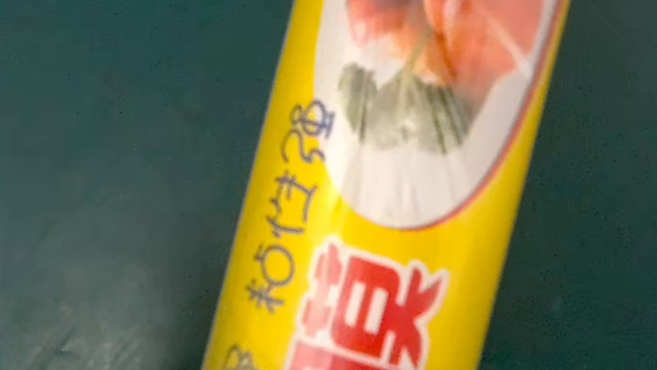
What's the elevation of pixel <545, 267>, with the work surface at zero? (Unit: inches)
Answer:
0.0
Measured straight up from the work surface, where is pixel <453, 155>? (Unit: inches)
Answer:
1.5
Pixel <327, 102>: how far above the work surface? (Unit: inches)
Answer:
1.5
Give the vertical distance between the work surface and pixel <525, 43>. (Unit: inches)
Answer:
1.5
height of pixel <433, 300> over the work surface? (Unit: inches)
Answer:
1.5
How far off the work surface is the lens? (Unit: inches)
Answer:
4.4
